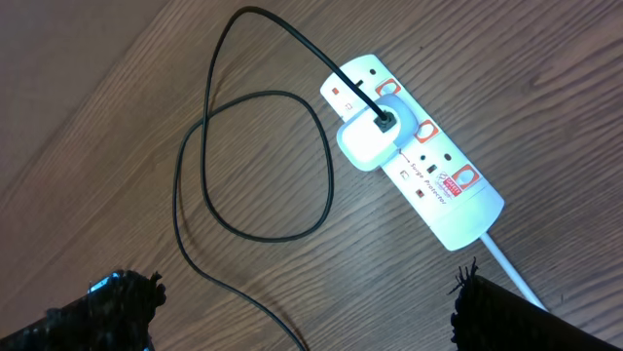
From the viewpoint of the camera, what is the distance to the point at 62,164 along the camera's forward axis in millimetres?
504

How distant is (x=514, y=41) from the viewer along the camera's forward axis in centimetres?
29.2

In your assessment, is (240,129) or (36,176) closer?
(240,129)

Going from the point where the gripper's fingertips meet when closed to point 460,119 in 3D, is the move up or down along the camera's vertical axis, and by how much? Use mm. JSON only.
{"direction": "up", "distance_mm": 88}

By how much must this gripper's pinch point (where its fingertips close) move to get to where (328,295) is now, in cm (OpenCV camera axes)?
(2.2, 10.0, 25.4)

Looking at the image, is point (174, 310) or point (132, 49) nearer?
point (174, 310)

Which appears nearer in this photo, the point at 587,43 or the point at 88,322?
the point at 88,322

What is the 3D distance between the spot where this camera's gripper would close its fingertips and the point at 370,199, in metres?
0.250

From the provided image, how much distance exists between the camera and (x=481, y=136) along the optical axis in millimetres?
300

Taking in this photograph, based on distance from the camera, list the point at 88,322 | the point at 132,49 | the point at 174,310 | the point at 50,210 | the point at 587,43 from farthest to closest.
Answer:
the point at 50,210 > the point at 132,49 > the point at 174,310 > the point at 587,43 > the point at 88,322

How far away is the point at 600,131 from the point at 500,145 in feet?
0.249

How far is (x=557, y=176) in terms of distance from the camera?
0.915 ft

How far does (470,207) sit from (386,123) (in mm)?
106

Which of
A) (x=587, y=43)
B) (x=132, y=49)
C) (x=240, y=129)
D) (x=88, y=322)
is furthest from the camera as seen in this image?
(x=132, y=49)

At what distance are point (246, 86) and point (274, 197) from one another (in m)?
0.142

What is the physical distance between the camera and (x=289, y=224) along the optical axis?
14.41 inches

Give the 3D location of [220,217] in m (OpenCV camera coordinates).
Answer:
(-0.111, 0.055, 0.397)

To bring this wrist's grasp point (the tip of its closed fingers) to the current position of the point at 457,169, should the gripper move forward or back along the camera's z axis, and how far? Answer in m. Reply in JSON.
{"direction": "forward", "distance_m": 0.190}

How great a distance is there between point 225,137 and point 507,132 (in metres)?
0.310

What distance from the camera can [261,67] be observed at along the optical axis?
383 mm

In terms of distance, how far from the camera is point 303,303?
35.8cm

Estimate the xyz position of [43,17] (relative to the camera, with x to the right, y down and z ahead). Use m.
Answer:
(-0.313, -0.185, 0.370)

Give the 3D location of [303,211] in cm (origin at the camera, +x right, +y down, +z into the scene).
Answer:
(-0.6, 4.2, 36.1)

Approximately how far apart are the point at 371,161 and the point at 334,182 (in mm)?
75

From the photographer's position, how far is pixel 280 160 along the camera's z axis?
1.220 ft

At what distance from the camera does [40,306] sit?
515 mm

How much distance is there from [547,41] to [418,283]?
256mm
